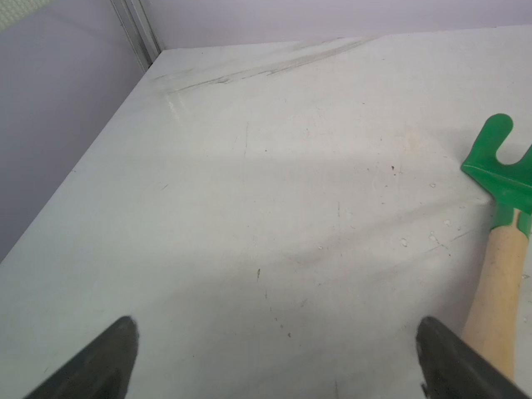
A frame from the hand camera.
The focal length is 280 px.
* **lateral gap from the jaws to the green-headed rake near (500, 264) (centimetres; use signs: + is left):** -11.6
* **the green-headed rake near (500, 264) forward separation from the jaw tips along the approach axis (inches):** 1.9
